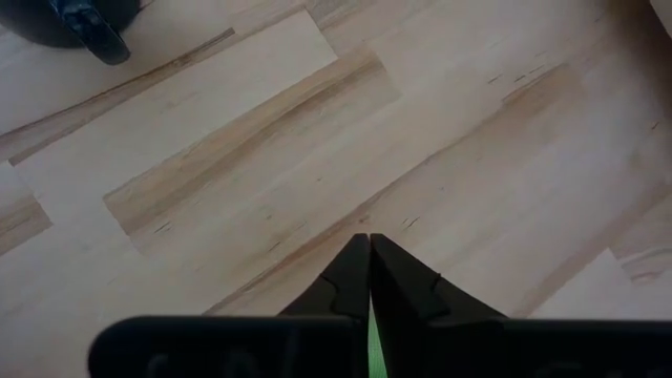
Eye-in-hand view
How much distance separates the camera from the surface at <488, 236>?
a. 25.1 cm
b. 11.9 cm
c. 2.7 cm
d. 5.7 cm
a.
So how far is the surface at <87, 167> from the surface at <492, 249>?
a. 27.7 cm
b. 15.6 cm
a.
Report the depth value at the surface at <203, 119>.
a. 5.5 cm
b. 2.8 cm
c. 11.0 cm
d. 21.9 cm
d.
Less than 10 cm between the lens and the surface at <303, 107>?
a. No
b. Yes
a.
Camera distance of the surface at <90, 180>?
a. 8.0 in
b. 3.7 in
a.
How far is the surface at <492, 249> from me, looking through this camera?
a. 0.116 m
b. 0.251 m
b.
